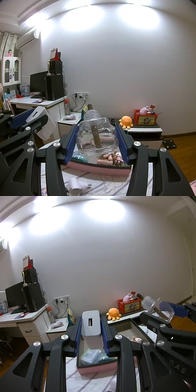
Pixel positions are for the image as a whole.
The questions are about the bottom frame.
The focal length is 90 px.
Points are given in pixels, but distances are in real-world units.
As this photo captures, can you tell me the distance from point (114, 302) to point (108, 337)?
1.427m

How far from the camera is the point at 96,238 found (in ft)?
4.149

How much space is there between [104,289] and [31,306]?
1.081 m

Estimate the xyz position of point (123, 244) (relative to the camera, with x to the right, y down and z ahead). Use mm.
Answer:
(440, -814, 1340)

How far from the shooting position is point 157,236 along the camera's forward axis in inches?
54.67

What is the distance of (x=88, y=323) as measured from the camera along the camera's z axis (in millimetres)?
108

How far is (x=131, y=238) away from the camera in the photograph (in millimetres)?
1338

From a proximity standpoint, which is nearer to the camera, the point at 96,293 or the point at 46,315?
the point at 46,315

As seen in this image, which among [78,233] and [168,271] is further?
[168,271]

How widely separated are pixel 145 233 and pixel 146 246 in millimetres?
307

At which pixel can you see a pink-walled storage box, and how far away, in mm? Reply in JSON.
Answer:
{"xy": [95, 369], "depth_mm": 228}

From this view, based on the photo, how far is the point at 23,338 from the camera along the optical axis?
143.2 centimetres

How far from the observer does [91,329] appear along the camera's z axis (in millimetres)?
101

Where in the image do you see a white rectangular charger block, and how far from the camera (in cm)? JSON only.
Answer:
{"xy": [91, 328], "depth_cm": 10.2}

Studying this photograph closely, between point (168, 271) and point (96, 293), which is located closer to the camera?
point (96, 293)

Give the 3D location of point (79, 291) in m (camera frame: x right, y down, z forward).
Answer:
(-0.276, -0.038, 1.374)

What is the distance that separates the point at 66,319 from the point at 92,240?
4.197 ft

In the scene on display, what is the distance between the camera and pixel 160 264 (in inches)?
58.95

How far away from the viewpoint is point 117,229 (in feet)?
4.192
